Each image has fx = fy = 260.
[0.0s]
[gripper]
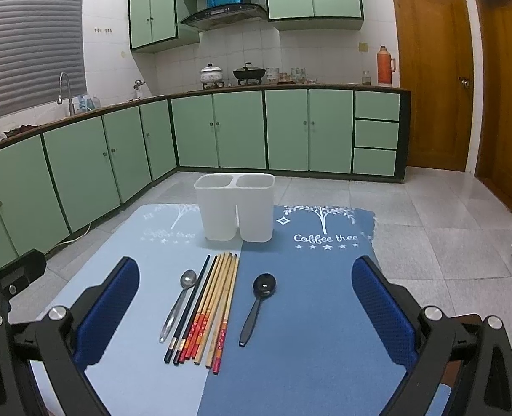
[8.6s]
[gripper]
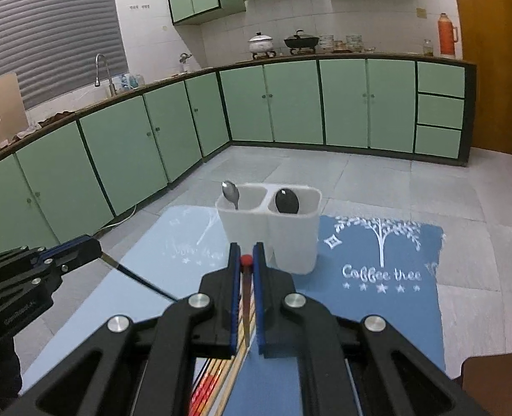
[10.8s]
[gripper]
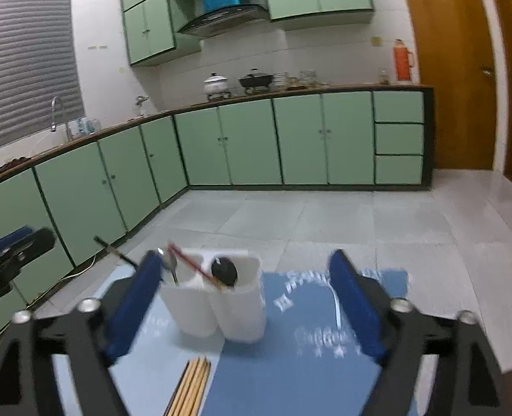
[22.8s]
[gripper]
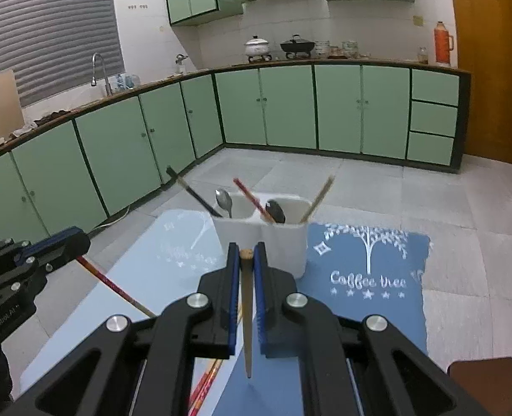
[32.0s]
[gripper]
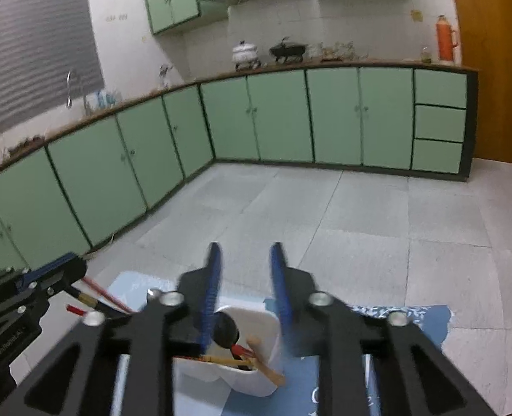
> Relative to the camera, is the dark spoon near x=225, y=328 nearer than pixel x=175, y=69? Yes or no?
yes
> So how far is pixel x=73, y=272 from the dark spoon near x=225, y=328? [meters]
Best guess: 0.16m.
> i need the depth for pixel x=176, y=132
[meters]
1.86m or so.
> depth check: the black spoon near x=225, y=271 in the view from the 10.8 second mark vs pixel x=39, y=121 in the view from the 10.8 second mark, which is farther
I'd go with pixel x=39, y=121 in the view from the 10.8 second mark.
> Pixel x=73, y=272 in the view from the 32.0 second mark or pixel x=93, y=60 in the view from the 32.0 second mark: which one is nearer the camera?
Pixel x=73, y=272 in the view from the 32.0 second mark, I think.
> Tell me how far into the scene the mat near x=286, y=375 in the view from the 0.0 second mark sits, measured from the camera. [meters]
Roughly 0.26m.
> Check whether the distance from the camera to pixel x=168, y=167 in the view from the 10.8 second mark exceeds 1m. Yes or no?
yes
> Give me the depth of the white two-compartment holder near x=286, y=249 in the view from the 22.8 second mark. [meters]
0.38m or so.
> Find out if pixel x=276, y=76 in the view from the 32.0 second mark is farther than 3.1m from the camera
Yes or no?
no
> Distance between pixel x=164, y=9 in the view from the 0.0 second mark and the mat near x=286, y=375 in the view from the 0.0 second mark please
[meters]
Estimated: 2.83m.
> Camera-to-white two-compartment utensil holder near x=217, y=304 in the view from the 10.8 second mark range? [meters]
That's 0.31m.
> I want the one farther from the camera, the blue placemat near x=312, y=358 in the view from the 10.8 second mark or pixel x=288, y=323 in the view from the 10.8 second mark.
Pixel x=288, y=323 in the view from the 10.8 second mark, it's more distant.
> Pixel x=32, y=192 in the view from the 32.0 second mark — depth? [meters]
About 0.99m from the camera.
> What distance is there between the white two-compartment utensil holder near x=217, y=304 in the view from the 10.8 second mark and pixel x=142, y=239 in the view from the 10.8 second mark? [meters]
Around 1.58m, point to point.
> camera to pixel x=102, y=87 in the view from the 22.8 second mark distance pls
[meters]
I'd estimate 1.71m.
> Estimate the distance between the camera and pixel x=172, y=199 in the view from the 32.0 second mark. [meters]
It's 1.89m away.
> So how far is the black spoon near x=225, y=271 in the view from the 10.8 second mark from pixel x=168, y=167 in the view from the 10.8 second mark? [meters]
Around 2.00m.
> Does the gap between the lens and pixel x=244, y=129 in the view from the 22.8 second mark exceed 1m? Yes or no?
yes
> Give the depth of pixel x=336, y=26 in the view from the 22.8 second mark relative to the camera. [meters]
Depth: 1.81m.
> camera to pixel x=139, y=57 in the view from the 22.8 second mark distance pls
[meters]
1.92m, roughly.
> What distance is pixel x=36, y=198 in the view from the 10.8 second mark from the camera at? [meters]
The camera is 1.07m from pixel x=36, y=198 in the view from the 10.8 second mark.
